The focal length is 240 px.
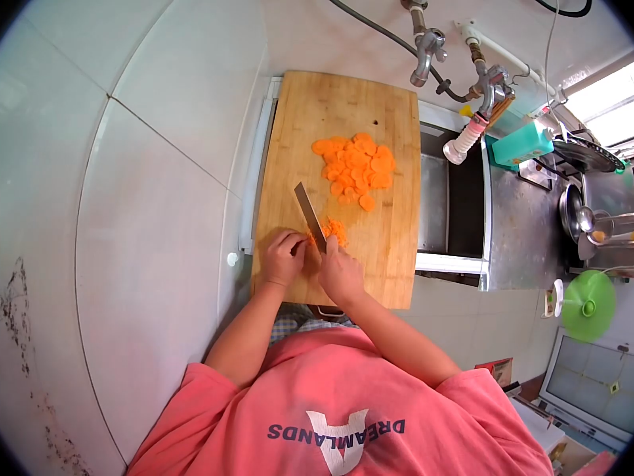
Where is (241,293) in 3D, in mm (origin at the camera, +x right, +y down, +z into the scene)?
(-181, 132, 556)

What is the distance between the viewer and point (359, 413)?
212 millimetres

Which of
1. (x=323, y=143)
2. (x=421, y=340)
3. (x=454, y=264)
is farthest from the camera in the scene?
(x=454, y=264)

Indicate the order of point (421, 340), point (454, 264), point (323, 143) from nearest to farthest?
point (421, 340) → point (323, 143) → point (454, 264)

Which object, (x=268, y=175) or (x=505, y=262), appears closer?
(x=268, y=175)

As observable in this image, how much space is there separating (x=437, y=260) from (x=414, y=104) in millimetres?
419

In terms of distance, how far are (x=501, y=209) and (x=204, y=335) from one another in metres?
0.81

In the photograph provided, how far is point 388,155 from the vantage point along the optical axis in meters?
0.52

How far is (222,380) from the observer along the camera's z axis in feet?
0.86

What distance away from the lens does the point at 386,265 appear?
1.715 ft

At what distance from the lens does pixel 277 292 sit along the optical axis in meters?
0.43

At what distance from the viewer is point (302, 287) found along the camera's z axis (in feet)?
1.68

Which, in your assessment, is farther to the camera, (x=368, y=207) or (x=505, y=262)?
(x=505, y=262)

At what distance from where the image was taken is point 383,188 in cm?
52.6

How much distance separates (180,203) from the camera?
335 mm

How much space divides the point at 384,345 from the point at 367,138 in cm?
43.0

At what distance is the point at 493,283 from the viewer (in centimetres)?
57.0

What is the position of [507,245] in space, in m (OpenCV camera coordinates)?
(0.576, 0.024, 0.572)

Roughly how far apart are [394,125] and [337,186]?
0.745 ft

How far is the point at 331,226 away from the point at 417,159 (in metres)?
0.27

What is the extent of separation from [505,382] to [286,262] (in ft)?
7.32

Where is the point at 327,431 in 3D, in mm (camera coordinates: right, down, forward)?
(11, 203, 197)
